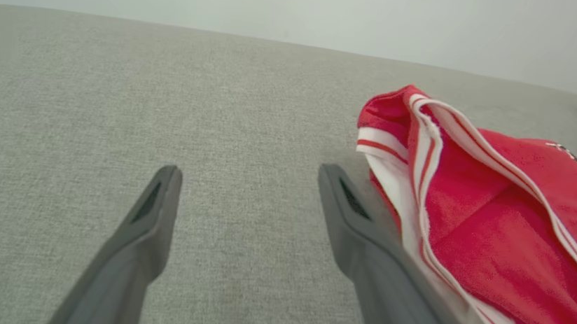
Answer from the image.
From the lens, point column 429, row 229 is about 0.18 metres away.
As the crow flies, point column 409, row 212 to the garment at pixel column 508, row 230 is 0.05 metres.
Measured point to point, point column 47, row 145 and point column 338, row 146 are 0.19 metres apart.
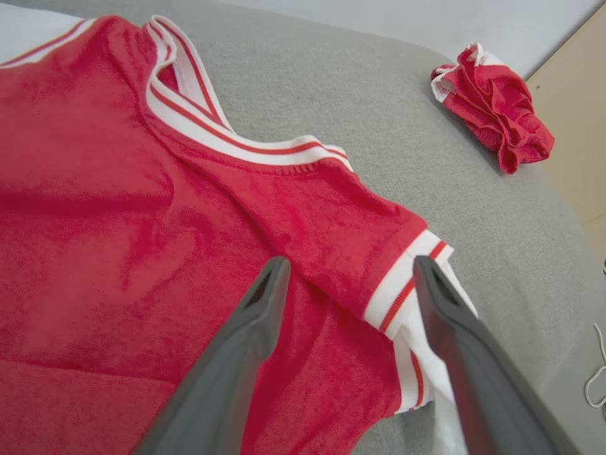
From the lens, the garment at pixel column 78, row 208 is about 0.15 metres away.
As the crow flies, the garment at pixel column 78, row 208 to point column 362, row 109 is 0.23 metres.
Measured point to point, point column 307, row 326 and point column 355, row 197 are 0.07 metres apart.
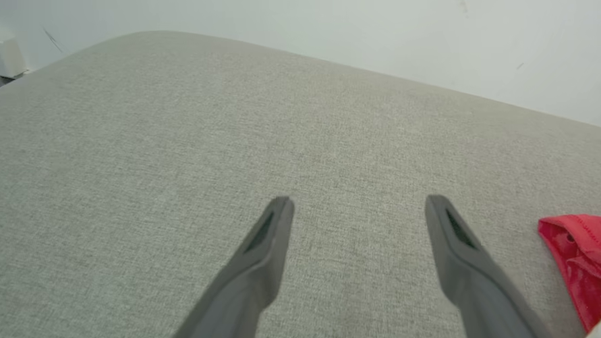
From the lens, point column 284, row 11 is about 0.65 metres away.
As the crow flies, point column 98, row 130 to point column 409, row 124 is 0.25 metres.
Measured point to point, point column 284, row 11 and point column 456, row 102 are 0.43 metres apart.
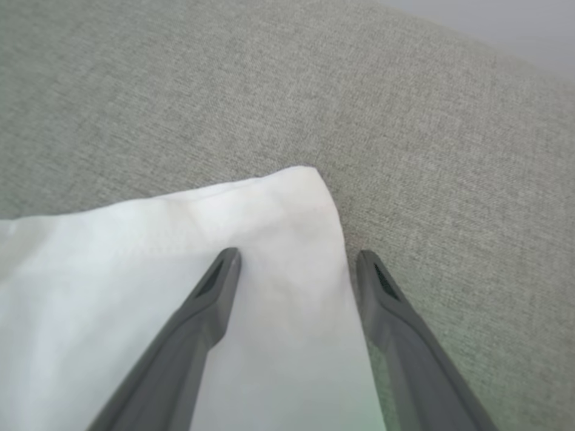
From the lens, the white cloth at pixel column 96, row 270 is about 0.11 metres away.
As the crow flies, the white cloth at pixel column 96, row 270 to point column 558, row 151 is 0.21 metres.
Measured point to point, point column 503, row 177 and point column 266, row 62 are 0.12 metres apart.
